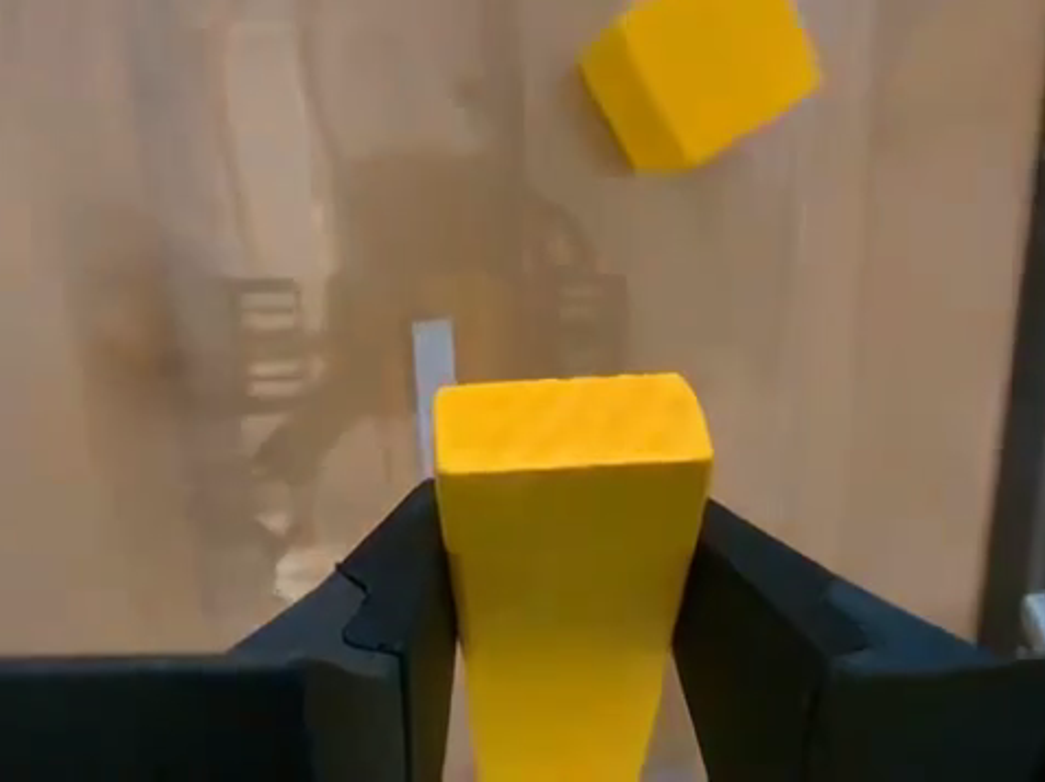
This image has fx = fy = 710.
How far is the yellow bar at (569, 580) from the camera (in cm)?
8.3
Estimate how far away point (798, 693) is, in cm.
6.3
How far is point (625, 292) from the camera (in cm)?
18.4
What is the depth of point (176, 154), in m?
0.160
